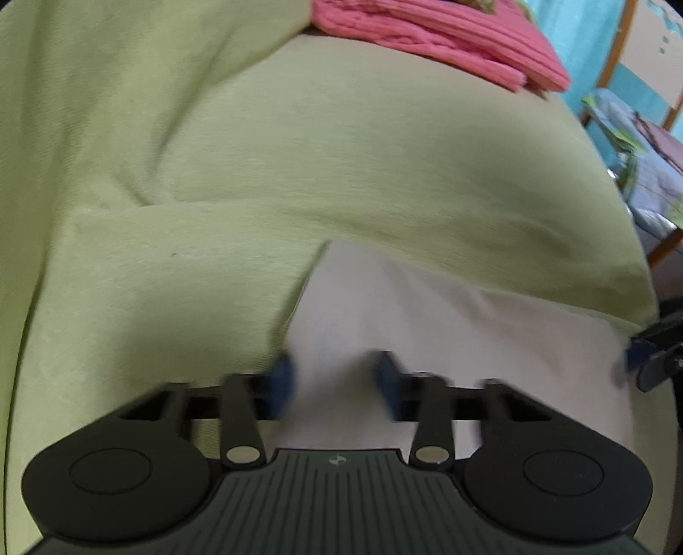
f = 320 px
The camera is separated from the folded pink knit garment seen at <440, 38> by 0.340 m.
The photo places the white sock seen at <427, 324> at a depth of 0.180 m.
The camera sees the green cover seen at <299, 149> at a depth of 0.240 m.
